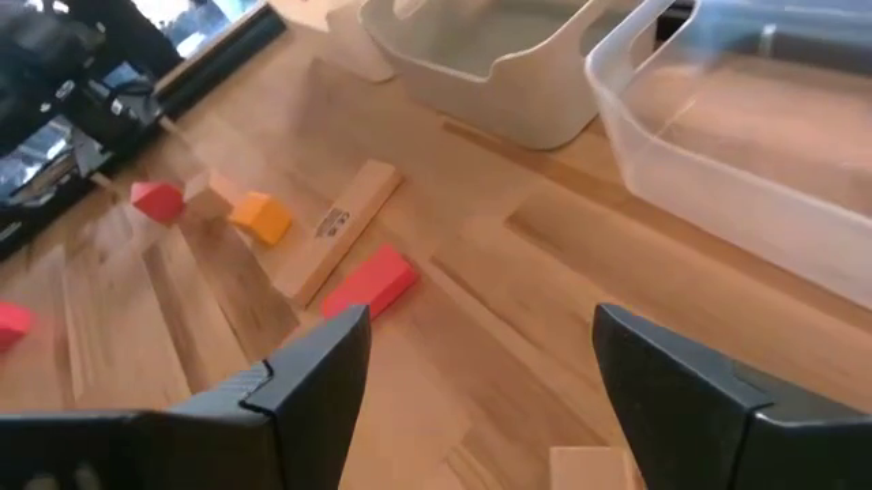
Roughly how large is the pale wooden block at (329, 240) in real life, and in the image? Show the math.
Actual span ≈ 12.3 cm
Edges: (287, 297), (387, 165)
Span in pixels = √((387 - 287)² + (297 - 165)²) = 166 px
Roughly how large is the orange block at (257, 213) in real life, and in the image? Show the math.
Actual span ≈ 4.3 cm
Edges: (239, 201), (285, 231)
Span in pixels = √((285 - 239)² + (231 - 201)²) = 55 px
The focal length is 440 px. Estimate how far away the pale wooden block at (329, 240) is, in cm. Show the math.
Distance from the camera = focal length × actual span / span in pixels = 440 × 12.3 / 166 = 32.6 cm
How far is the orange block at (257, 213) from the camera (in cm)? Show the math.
Distance from the camera = focal length × actual span / span in pixels = 440 × 4.3 / 55 = 34.4 cm
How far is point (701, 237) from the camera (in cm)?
23.4
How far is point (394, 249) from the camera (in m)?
0.310
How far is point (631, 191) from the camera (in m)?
0.259
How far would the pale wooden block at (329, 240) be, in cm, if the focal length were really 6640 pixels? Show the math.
Distance from the camera = focal length × actual span / span in pixels = 6640 × 12.3 / 166 = 492.0 cm
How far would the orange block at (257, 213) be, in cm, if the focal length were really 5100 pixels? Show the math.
Distance from the camera = focal length × actual span / span in pixels = 5100 × 4.3 / 55 = 398.7 cm
